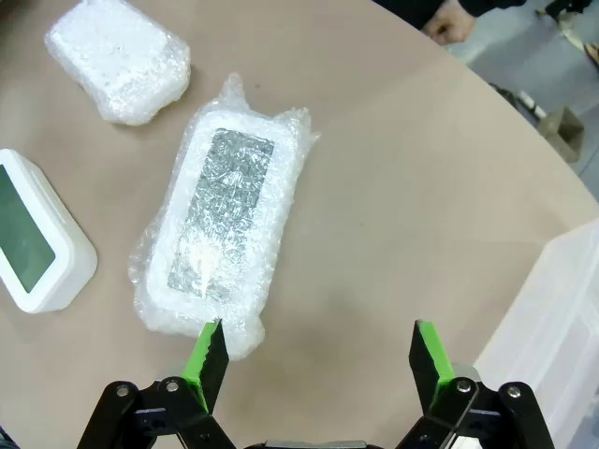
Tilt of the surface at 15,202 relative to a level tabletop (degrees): 0 degrees
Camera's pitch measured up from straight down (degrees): 12 degrees
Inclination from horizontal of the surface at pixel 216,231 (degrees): 0 degrees
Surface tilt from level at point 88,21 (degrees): 1 degree
